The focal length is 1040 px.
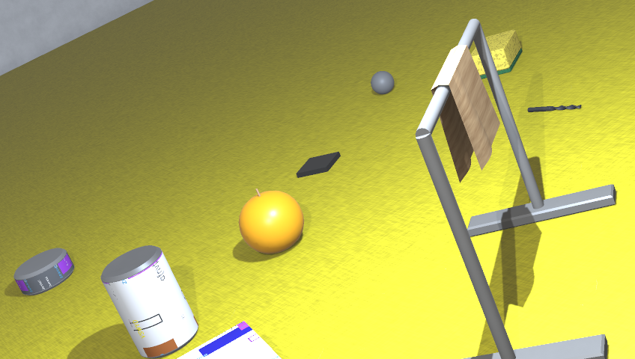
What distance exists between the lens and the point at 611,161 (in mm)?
1178

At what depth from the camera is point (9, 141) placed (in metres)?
2.709

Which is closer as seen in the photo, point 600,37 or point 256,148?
point 600,37

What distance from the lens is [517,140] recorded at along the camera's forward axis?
1087mm

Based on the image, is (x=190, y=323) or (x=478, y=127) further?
(x=190, y=323)

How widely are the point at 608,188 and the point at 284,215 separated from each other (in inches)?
15.53

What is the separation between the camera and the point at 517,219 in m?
1.116

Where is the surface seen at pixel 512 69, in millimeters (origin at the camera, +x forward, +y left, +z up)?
(1621, -304, 171)

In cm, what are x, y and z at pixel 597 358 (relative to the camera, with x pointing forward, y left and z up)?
(83.4, -22.5, -14.4)

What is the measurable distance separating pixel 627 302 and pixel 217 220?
74.1 centimetres

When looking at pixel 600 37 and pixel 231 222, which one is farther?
pixel 600 37

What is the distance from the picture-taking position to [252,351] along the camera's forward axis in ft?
3.125

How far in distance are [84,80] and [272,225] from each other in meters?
2.004

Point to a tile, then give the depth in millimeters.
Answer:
[318,164], 1543 millimeters

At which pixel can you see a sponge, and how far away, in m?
(501, 52), 1.605 m

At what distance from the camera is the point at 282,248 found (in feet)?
4.245

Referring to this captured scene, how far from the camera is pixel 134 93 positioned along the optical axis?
2649 millimetres

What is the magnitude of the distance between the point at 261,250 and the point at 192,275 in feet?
0.391

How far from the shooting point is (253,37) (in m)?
2.705
